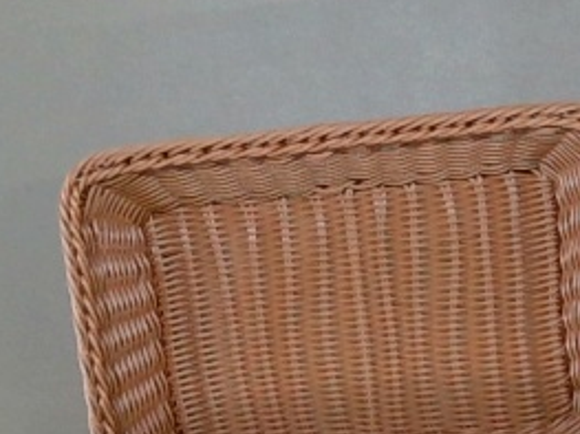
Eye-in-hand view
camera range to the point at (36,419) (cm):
60.5
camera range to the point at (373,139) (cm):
51.1
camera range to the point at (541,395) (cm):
56.2
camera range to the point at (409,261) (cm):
56.8
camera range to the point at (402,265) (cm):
56.9
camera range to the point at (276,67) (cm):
58.0
